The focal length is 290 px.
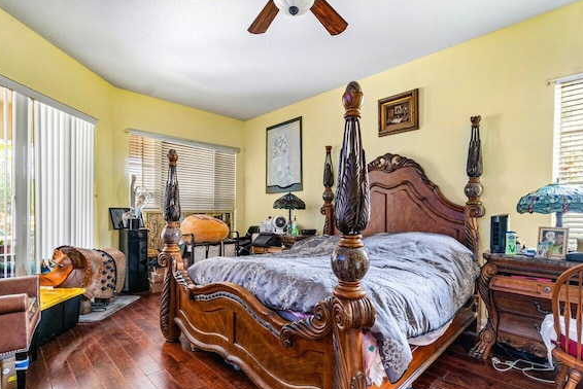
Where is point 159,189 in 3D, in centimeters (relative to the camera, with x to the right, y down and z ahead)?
(-202, -7, 462)

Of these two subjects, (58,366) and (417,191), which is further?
(417,191)

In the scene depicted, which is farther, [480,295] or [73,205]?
[73,205]

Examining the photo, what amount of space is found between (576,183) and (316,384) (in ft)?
8.37

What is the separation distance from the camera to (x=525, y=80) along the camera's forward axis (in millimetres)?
2501

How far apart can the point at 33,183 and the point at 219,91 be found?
2359 mm

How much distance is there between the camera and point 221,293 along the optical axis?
203 centimetres

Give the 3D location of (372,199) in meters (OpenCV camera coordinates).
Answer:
(0.98, 0.06, 3.47)

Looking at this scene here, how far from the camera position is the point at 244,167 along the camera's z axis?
562 cm

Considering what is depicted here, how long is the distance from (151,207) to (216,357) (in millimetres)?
2933

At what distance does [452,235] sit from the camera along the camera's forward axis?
110 inches

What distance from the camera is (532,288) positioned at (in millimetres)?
1942

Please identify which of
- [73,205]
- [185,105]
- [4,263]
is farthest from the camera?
[185,105]

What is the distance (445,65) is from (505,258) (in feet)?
6.71

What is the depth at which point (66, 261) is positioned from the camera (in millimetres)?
3140

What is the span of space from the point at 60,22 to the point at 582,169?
463 cm

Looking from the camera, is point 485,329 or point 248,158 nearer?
point 485,329

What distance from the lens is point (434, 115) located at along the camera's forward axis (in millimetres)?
3094

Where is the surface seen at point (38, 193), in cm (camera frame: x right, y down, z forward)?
(-256, 0, 312)

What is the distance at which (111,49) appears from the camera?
10.5 feet

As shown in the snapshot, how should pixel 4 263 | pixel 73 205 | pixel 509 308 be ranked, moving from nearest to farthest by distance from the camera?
pixel 509 308, pixel 4 263, pixel 73 205

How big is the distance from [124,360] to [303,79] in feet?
11.3

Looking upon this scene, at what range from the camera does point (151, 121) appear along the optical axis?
451 cm
